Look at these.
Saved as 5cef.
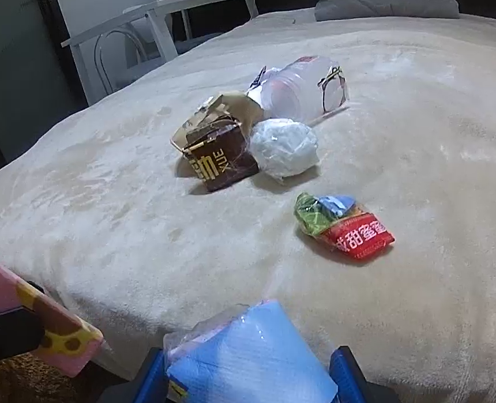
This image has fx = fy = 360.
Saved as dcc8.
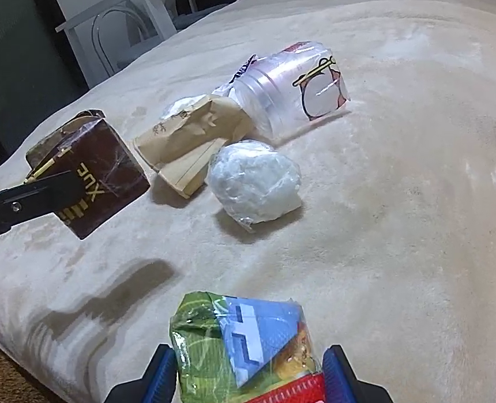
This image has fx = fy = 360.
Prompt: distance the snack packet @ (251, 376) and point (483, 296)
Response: 13.6 cm

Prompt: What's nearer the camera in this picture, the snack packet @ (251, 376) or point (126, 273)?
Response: The snack packet @ (251, 376)

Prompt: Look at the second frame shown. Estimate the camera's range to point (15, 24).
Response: 121.7 cm

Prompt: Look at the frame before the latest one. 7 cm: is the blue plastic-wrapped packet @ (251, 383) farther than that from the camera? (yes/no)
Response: Yes

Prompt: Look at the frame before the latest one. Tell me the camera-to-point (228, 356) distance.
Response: 9.6 cm

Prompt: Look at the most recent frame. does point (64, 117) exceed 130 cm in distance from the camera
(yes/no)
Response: No

